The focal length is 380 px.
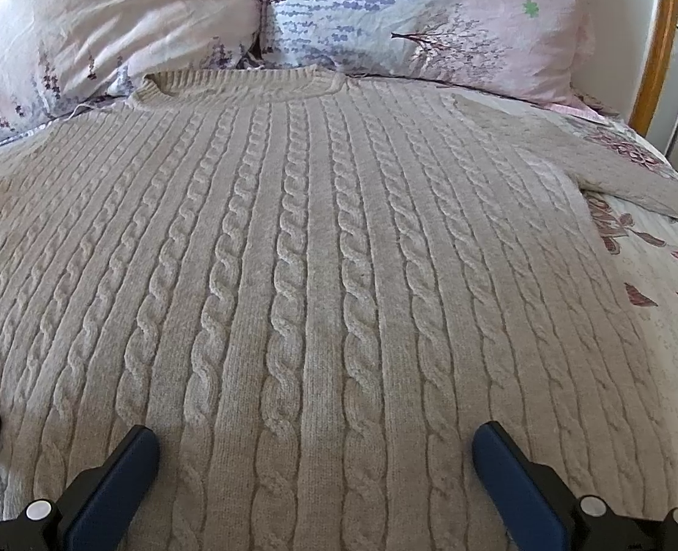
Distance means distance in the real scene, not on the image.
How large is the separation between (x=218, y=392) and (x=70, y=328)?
0.076 m

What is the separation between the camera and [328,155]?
233 mm

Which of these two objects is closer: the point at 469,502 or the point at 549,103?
the point at 469,502

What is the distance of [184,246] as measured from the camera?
0.165 m

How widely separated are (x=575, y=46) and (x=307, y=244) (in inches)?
20.32

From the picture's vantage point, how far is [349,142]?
0.249 meters

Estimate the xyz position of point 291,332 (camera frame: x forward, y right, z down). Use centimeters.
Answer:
(13.2, -1.7, 2.0)

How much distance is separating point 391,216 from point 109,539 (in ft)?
0.570

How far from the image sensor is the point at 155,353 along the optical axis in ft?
0.402

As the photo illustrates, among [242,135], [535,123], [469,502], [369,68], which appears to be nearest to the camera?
[469,502]

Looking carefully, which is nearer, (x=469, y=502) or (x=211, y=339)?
(x=469, y=502)

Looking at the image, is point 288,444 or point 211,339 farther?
point 211,339

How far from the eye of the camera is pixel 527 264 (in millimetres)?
165

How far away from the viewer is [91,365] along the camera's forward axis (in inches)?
4.56

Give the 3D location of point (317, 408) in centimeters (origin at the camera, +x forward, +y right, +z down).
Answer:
(11.2, -0.7, 4.1)

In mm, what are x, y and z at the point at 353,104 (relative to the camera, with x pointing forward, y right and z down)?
(312, 14, -154)

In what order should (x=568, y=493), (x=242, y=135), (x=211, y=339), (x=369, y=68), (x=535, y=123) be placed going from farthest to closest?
(x=369, y=68) → (x=535, y=123) → (x=242, y=135) → (x=211, y=339) → (x=568, y=493)

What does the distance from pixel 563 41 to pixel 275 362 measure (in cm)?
52.1

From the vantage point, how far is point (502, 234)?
18.2 cm

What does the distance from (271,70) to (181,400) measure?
16.06 inches

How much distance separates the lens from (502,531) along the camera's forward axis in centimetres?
8.5

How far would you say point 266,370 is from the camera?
4.77 inches

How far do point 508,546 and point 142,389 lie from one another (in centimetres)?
12.9
